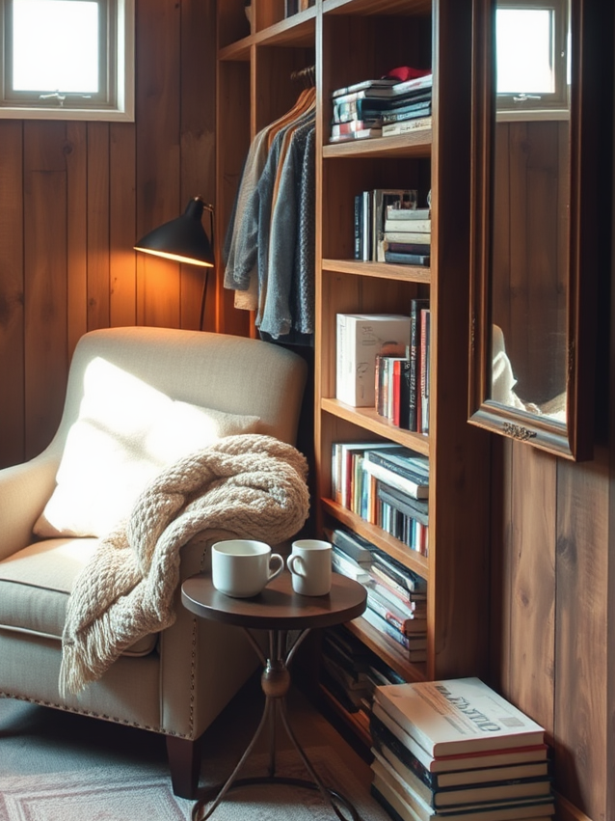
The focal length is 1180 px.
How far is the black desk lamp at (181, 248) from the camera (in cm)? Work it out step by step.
Endpoints: (135, 245), (202, 329)
Real size ≈ 32.2 cm
Size in pixels = sqrt((202 - 135)^2 + (329 - 245)^2) = 107 px
Distance from the camera = focal length * real size / size in pixels = 1180 * 32.2 / 107 = 355.1 cm
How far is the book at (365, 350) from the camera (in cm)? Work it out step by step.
Endpoints: (371, 314), (371, 407)
Real size ≈ 22.4 cm
Size in pixels = 407 - 314 = 93 px
Distance from the camera = focal length * real size / size in pixels = 1180 * 22.4 / 93 = 284.2 cm
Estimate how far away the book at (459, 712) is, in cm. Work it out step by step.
Endpoints: (375, 692), (542, 743)
Real size ≈ 33.9 cm
Size in pixels = sqrt((542 - 375)^2 + (743 - 692)^2) = 175 px
Distance from the camera = focal length * real size / size in pixels = 1180 * 33.9 / 175 = 228.6 cm
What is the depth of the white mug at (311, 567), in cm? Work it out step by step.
Endpoints: (309, 539), (309, 596)
Real size ≈ 11.4 cm
Size in pixels = 596 - 539 = 57 px
Distance from the camera = focal length * real size / size in pixels = 1180 * 11.4 / 57 = 236.0 cm
